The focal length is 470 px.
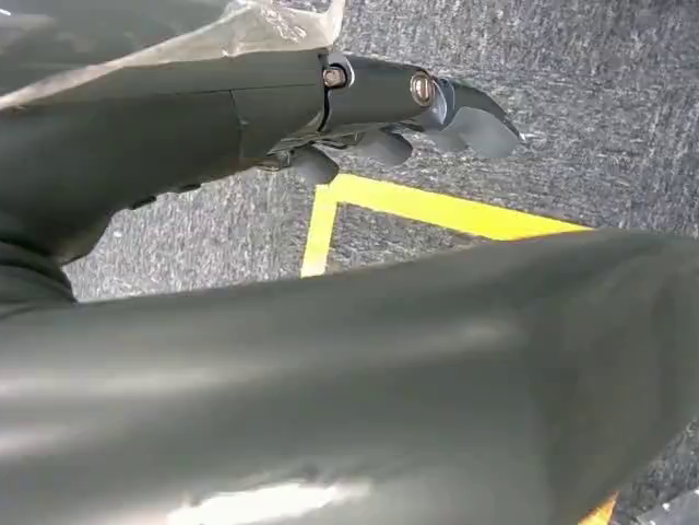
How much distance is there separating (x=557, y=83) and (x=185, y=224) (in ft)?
2.437

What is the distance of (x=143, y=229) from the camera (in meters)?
1.065

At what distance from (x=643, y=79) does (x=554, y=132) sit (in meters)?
0.116

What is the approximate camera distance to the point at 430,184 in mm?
698

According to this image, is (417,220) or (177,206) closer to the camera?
(417,220)

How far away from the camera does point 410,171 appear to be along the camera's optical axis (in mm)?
714

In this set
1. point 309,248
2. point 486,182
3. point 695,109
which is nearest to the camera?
point 695,109

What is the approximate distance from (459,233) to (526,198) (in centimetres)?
10.9

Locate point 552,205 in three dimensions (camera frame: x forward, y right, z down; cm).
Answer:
(61.0, 27.2, -7.7)

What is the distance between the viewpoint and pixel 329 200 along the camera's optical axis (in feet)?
2.618

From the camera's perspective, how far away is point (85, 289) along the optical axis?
1210 millimetres

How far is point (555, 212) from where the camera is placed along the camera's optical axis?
60.9 cm

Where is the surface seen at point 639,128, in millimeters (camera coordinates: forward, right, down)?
(546, 354, -164)

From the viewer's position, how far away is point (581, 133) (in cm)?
58.1

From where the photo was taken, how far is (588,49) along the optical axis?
56.5cm

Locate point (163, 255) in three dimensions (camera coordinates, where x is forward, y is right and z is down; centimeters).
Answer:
(104.2, -39.6, -1.5)

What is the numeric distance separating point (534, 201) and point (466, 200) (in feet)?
0.314

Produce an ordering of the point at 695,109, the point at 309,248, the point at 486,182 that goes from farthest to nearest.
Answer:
the point at 309,248, the point at 486,182, the point at 695,109

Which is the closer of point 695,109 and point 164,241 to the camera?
point 695,109

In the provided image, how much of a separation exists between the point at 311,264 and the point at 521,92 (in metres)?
0.434

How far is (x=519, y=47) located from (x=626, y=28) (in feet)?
0.418

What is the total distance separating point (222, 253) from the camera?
94.7cm

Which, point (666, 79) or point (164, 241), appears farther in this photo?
point (164, 241)
